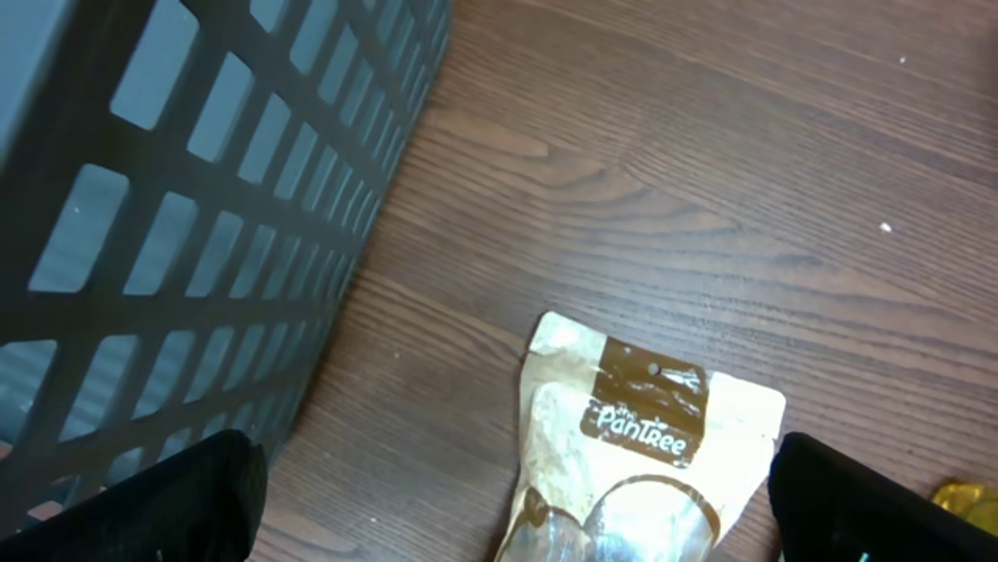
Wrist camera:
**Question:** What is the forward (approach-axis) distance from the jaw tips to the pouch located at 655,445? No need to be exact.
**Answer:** Along where the gripper points, the separation between its tips and the pouch located at 655,445 is 0.16 m.

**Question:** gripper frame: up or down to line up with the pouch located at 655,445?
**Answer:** For pointing at the pouch located at 655,445, the required vertical shift in the end effector's frame is down.

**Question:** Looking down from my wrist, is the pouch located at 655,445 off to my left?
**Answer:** no

